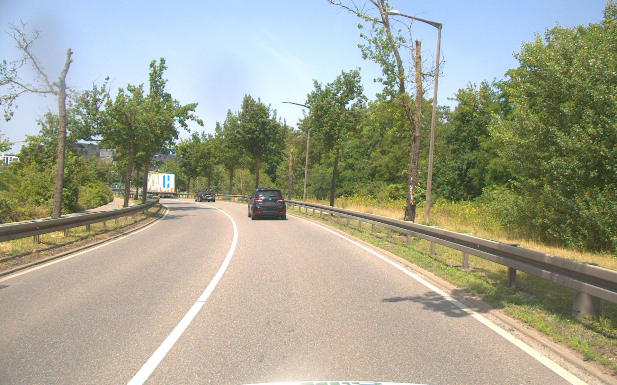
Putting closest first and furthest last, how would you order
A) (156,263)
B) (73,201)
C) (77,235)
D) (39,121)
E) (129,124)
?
(156,263)
(77,235)
(129,124)
(73,201)
(39,121)

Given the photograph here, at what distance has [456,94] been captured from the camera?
136 ft

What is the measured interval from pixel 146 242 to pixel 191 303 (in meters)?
9.05

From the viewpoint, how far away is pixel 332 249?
13.8 meters

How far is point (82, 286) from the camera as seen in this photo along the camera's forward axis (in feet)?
27.9

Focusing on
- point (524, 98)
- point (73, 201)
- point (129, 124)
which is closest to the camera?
point (524, 98)

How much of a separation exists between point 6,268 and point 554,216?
14.3m

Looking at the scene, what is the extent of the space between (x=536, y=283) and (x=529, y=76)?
10.8 m

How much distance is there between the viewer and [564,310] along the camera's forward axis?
21.4ft

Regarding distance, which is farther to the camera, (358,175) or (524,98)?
(358,175)

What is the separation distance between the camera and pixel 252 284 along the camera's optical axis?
346 inches

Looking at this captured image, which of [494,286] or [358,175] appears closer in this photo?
[494,286]

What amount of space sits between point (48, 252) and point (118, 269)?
263 centimetres

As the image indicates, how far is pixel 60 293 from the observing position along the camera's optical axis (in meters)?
7.89

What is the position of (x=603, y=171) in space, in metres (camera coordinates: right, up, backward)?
(8.14, 0.48, -14.58)

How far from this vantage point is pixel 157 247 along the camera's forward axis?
1422cm

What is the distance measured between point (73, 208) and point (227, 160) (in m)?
35.2

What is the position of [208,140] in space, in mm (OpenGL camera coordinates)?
(-14910, 6654, -73306)

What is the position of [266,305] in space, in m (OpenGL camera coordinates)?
(-0.65, -1.52, -7.13)

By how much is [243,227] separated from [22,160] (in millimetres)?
36357

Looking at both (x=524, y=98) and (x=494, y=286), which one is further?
(x=524, y=98)

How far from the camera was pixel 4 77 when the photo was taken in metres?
15.7

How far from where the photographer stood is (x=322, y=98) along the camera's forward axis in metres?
27.0
